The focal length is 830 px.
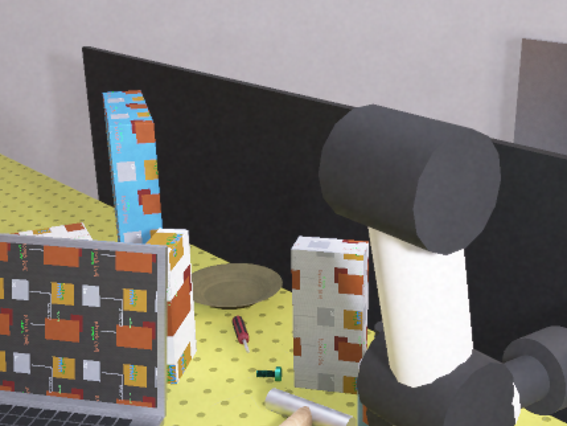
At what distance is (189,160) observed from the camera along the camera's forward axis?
2.08 m

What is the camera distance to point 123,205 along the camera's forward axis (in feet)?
3.63

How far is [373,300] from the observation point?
1.69 metres

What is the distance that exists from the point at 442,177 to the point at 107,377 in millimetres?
561

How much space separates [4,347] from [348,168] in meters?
0.58

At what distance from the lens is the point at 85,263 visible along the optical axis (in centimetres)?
96.1

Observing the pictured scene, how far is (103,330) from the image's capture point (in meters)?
0.97

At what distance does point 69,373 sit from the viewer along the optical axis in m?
0.99

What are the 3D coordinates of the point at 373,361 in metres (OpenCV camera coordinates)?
(0.078, 0.129, 0.710)

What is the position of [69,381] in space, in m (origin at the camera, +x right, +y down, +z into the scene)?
(-0.254, 0.200, 0.987)

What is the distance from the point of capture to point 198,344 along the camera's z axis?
1143 mm

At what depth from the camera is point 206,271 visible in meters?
1.33

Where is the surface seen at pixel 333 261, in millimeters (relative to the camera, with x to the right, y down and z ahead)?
(59, 56, 960)

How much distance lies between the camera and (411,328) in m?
0.64

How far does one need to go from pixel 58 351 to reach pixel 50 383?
1.65 inches

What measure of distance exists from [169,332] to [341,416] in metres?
0.24
